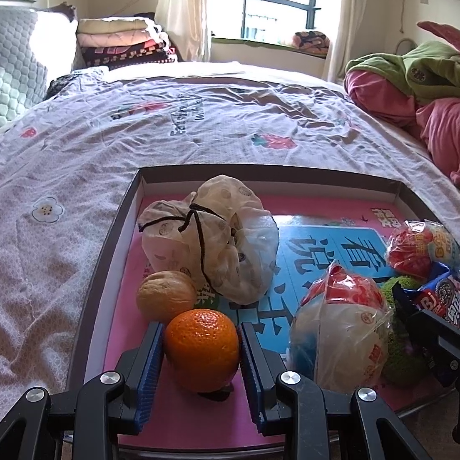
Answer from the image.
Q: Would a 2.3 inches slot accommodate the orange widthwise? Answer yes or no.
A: yes
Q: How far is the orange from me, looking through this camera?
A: 3.7 inches
